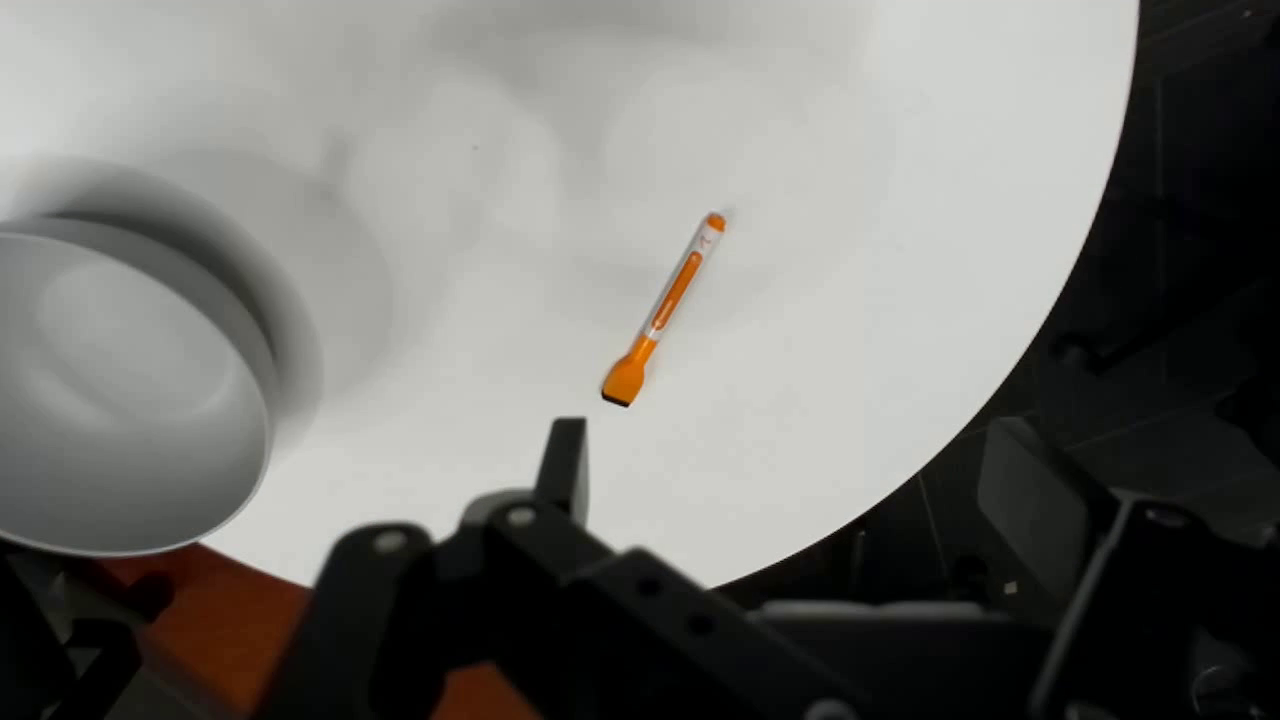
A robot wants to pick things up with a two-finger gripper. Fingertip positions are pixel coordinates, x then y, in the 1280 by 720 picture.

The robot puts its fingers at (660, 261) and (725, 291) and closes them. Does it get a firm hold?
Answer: No

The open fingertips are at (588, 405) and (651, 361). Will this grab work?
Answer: No

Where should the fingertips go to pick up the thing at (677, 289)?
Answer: [[625, 323], [673, 346]]

